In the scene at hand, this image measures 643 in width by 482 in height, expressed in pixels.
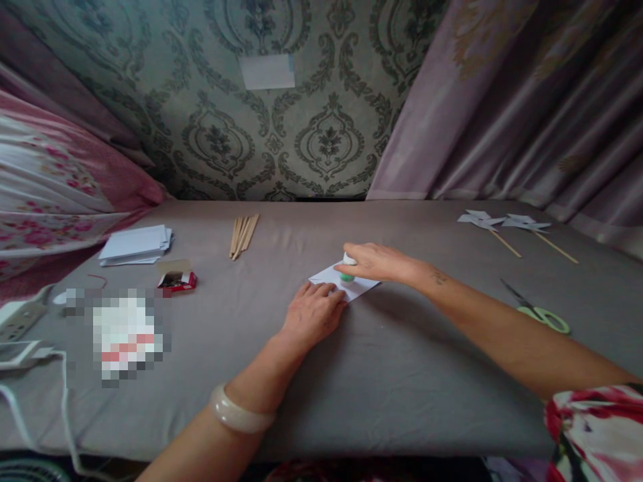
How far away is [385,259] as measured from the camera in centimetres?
28.7

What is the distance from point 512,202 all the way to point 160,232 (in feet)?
3.723

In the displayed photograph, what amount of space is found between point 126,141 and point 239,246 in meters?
0.527

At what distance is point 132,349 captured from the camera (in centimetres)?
31.9

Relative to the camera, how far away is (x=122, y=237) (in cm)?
48.2

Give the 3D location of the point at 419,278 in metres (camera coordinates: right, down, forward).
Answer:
(0.116, 0.060, 0.258)

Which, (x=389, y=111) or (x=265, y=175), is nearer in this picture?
(x=389, y=111)

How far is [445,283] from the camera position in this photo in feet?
0.816

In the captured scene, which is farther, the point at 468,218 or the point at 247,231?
the point at 468,218

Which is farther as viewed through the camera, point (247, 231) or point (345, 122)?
point (345, 122)

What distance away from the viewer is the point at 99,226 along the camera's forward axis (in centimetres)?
50.3

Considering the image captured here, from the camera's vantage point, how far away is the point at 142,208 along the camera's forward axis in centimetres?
63.0

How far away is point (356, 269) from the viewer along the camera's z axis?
0.323 meters

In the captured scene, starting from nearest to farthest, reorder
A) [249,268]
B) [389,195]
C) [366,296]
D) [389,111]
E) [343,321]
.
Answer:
[343,321] < [366,296] < [249,268] < [389,111] < [389,195]

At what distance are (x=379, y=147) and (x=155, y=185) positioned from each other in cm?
73.0

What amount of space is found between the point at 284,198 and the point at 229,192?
8.65 inches

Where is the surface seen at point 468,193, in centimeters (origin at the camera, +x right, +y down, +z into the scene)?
(51.2, -22.0, 77.8)

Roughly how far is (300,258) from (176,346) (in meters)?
0.287

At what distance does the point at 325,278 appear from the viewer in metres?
0.418

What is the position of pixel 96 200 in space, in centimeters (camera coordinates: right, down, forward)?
(-52.5, -12.4, 48.6)

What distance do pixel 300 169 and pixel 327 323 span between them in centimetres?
68.5

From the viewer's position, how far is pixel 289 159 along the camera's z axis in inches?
29.09

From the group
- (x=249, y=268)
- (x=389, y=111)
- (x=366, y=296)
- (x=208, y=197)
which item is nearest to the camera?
(x=366, y=296)
